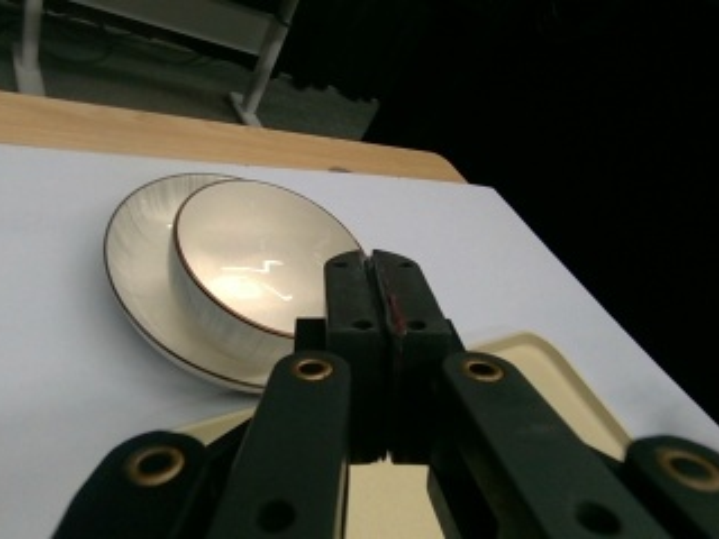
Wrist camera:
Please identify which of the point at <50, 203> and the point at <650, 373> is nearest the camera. The point at <50, 203>.
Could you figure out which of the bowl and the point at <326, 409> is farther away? The bowl.
